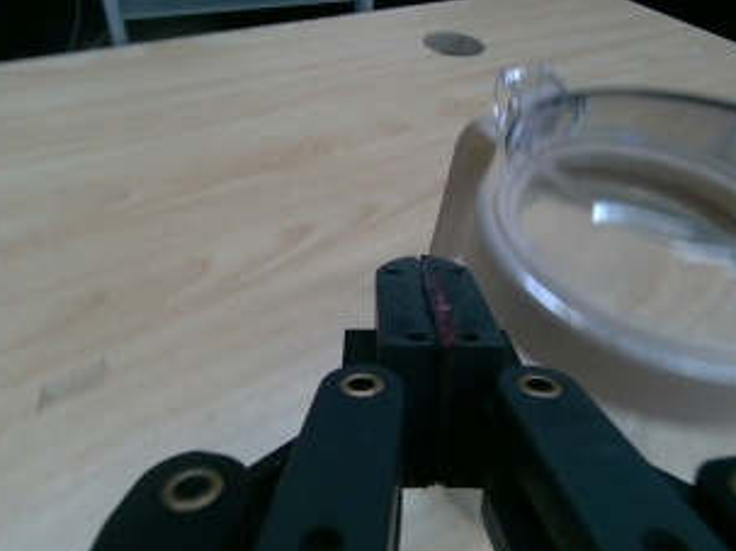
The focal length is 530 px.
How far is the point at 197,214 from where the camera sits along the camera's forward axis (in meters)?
0.25

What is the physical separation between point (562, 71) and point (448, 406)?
38.6cm

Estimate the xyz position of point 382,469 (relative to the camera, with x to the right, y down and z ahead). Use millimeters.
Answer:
(2, 21, 57)

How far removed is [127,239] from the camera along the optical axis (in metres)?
0.23

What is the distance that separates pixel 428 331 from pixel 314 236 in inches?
6.43

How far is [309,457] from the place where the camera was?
0.194 feet

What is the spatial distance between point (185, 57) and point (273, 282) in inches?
9.11

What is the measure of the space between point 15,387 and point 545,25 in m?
0.48

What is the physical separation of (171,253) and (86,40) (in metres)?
1.61

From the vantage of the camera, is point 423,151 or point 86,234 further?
point 423,151

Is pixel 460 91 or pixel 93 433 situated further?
pixel 460 91

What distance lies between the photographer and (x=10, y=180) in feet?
0.84

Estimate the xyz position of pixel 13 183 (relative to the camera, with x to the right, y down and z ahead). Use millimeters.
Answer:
(-173, -45, 253)

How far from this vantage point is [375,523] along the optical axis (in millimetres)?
50

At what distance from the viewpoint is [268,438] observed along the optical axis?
172 millimetres

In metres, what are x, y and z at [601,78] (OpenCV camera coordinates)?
(0.175, -0.148, 0.392)

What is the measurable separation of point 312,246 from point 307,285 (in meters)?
0.02

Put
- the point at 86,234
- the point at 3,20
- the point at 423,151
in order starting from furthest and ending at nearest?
the point at 3,20, the point at 423,151, the point at 86,234

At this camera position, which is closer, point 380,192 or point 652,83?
point 380,192

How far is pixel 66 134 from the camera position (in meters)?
0.29

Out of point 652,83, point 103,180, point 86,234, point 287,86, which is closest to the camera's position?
point 86,234

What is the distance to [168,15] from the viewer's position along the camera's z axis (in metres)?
1.43

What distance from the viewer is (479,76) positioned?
0.38 m
